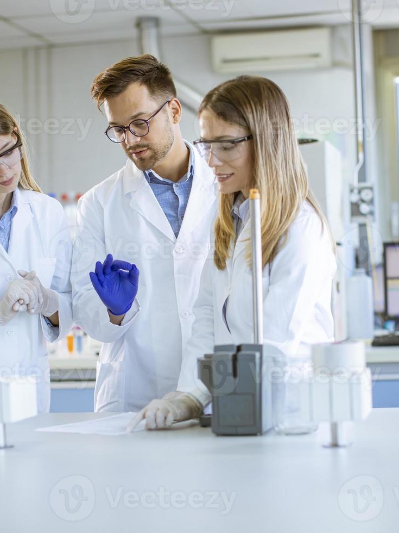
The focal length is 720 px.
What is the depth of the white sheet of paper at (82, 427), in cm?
128.2
